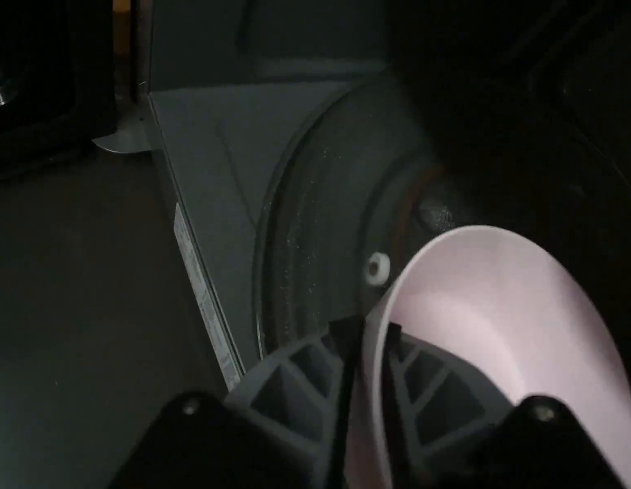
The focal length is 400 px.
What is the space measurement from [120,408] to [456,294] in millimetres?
150

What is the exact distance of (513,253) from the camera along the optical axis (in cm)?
15.1

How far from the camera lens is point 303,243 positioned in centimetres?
16.8

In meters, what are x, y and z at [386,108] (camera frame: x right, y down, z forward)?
(0.040, -0.079, 0.224)

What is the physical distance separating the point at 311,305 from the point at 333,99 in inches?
4.42

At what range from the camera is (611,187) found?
0.909 feet

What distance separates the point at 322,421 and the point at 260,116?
16.0 cm

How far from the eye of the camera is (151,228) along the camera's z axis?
20.8cm

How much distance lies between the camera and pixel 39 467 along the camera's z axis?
151mm

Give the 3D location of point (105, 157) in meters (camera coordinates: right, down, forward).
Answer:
(-0.113, -0.046, 0.214)

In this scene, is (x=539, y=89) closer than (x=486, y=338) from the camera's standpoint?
No

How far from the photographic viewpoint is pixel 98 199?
0.204m

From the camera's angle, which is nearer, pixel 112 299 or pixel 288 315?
pixel 288 315

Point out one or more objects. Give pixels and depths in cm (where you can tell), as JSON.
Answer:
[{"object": "glass turntable", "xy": [318, 254]}, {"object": "pale pink bowl", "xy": [500, 333], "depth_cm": 16.5}]

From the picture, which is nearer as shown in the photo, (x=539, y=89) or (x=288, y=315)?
(x=288, y=315)

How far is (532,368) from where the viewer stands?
0.524 ft

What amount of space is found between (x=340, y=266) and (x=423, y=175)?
8.0 cm

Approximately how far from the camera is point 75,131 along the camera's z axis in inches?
7.45
